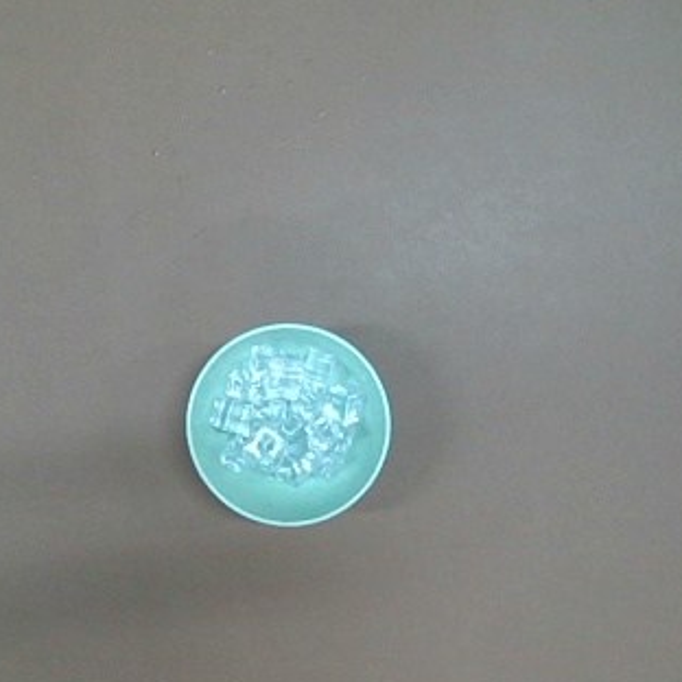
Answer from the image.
What depth does the camera see the ice at?
A. 314 millimetres
B. 594 millimetres
B.
is the ice thinner than 50 millimetres across
A. No
B. Yes
A.
